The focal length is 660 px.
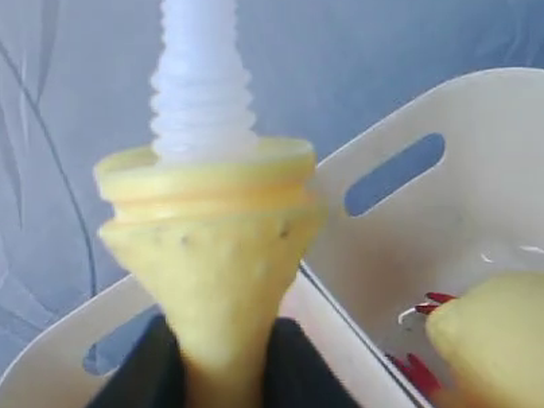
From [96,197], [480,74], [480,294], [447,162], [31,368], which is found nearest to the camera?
[480,294]

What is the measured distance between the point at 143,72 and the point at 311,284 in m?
0.227

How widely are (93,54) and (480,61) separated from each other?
365 mm

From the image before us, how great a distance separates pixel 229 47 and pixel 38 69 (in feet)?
1.195

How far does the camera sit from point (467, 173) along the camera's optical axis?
0.437 meters

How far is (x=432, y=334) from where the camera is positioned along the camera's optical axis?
324 mm

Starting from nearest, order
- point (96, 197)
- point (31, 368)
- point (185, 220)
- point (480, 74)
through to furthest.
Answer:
point (185, 220), point (31, 368), point (480, 74), point (96, 197)

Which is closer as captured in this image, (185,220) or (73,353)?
(185,220)

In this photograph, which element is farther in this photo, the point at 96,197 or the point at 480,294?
the point at 96,197

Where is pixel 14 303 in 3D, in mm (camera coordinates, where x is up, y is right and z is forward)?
(-84, -216, 544)

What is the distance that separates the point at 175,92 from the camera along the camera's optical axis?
0.101 meters

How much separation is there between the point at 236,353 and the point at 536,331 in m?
0.221

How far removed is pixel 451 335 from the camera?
1.028 ft

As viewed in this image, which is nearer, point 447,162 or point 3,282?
point 447,162

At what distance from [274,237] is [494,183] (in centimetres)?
37.0

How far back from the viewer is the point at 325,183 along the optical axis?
1.273 ft

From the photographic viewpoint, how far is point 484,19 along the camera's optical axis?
1.969 ft

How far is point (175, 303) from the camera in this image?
10.0cm

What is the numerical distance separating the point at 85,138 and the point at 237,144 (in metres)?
0.397

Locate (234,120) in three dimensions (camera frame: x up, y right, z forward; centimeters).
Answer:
(1.3, -0.6, 10.3)

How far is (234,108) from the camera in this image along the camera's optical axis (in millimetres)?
103

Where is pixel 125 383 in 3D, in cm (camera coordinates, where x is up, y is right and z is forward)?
(-2.4, -2.0, 9.0)

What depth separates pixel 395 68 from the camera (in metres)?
0.586
